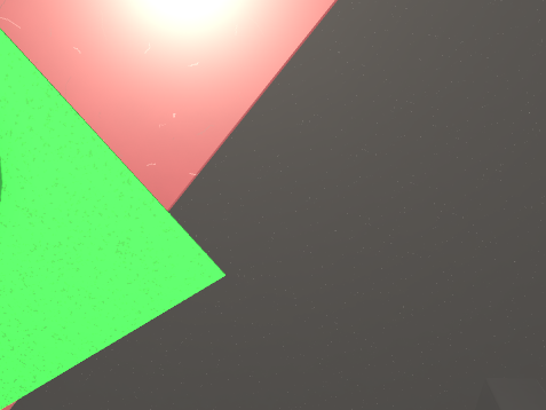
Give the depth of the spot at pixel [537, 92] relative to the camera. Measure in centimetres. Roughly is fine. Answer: I'd say 145 cm.
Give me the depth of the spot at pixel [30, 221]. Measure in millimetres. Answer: It's about 445 mm away.
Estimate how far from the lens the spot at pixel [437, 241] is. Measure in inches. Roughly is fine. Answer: It's roughly 65 in from the lens.
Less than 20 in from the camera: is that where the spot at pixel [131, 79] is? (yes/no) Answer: Yes
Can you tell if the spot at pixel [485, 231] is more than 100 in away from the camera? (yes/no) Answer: No
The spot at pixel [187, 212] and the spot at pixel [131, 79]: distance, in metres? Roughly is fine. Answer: Looks like 1.15 m.
